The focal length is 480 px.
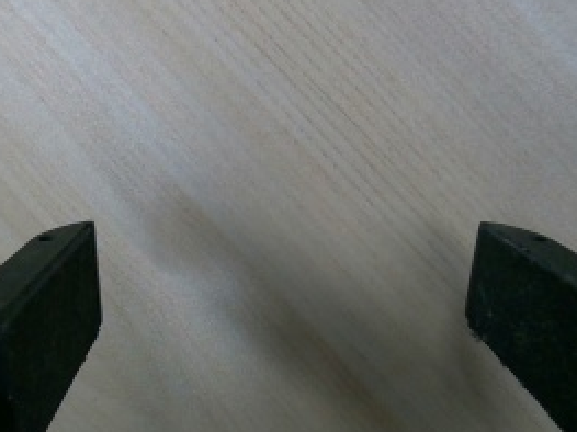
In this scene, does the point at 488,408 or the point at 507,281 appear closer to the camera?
the point at 507,281

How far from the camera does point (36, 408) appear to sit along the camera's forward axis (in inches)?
2.62

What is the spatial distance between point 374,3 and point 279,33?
2.2cm

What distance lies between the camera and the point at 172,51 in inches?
4.50

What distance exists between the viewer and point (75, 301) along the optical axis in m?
0.082

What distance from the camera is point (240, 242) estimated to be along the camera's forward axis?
0.122m

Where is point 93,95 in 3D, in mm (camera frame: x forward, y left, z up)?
(117, 50, 31)

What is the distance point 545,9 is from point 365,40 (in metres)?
0.038

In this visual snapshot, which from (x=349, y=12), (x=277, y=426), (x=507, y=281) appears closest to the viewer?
(x=507, y=281)

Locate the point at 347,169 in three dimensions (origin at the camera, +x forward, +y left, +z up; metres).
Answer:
(0.117, -0.014, 0.011)

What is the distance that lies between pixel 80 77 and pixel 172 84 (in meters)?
0.025

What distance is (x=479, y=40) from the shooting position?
11.0 centimetres

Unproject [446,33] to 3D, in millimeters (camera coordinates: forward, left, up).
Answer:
(110, -35, 41)

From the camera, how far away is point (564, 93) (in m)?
0.111

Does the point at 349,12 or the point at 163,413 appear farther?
the point at 163,413

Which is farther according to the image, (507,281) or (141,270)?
(141,270)

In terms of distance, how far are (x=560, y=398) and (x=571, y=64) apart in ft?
0.238

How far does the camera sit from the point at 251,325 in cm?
12.6

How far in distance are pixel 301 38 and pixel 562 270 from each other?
0.238ft

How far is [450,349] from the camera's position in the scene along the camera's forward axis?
4.88 inches

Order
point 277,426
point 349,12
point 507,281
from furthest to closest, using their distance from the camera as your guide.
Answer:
point 277,426 > point 349,12 > point 507,281

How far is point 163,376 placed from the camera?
131 mm

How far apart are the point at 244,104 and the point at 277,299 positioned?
5.0 centimetres
